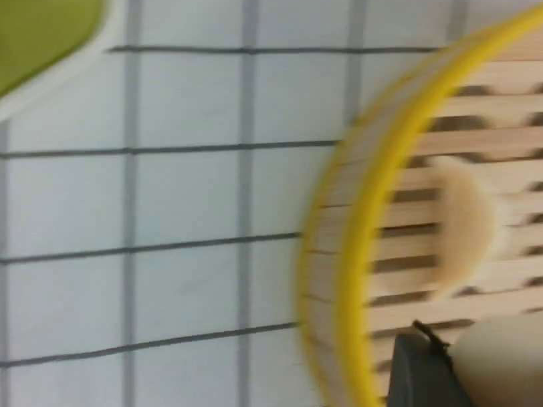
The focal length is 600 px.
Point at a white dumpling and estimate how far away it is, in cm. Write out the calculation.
Location: (474, 230)
Endpoints: (468, 163), (469, 284)
Apparent size = sqrt((469 - 468)**2 + (284 - 163)**2) = 121 px
Physical size ~ 4.7 cm
Depth = focal length * physical size / apparent size = 600 * 4.7 / 121 = 23.3 cm
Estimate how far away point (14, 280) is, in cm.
24.1
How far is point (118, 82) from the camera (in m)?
0.25
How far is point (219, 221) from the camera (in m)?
0.26
